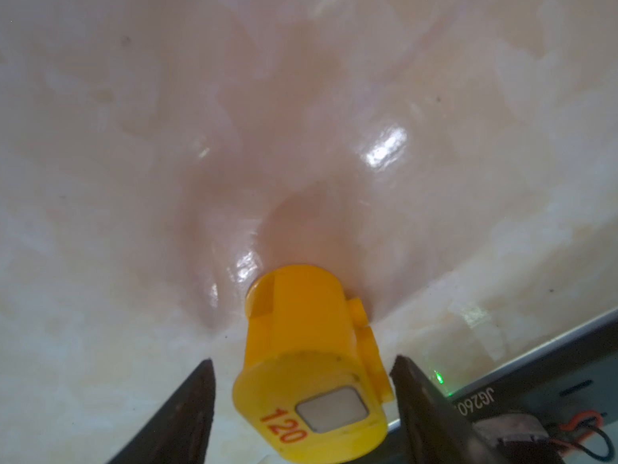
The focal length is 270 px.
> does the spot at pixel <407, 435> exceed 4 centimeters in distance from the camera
Yes.
